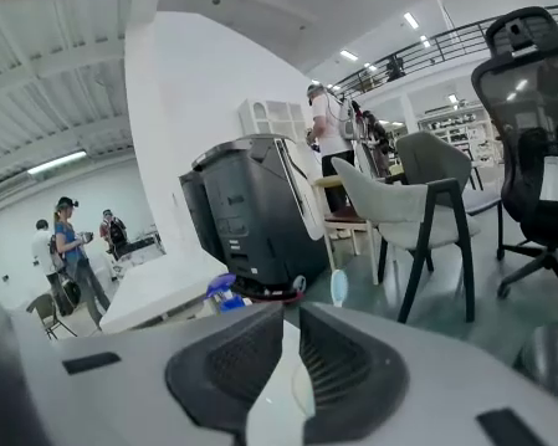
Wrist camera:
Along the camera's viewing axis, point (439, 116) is 3.6 meters out.
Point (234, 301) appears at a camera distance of 0.2 meters.
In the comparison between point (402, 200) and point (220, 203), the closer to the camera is point (402, 200).
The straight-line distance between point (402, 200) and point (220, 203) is 1.0 meters.
